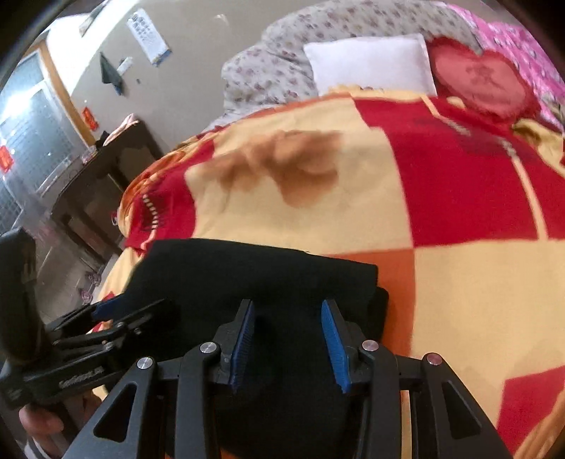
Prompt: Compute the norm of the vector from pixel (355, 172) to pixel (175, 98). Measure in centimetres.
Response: 148.7 cm

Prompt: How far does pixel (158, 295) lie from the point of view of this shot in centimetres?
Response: 15.6 cm

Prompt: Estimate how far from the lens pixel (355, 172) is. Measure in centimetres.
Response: 16.7 cm

